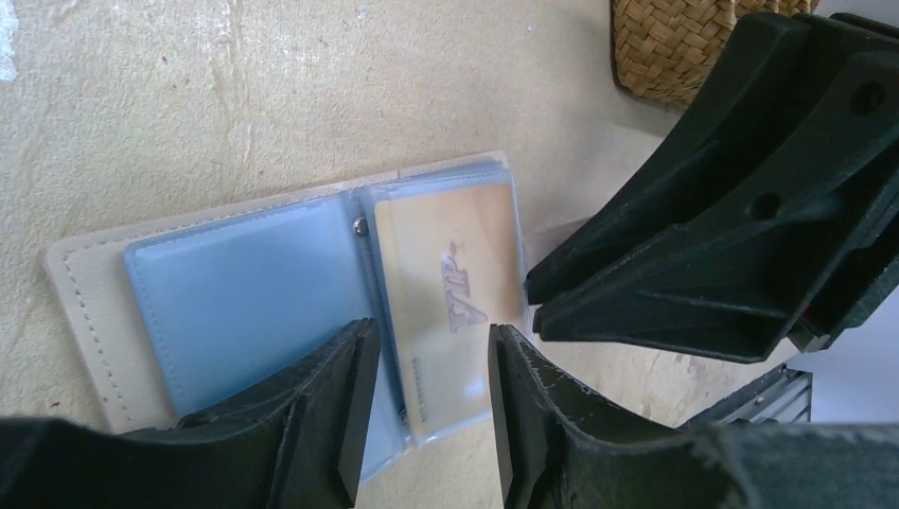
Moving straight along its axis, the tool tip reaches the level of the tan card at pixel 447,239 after 3.7 cm.
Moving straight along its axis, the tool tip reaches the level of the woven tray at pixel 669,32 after 16.5 cm.
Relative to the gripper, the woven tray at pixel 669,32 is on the right.
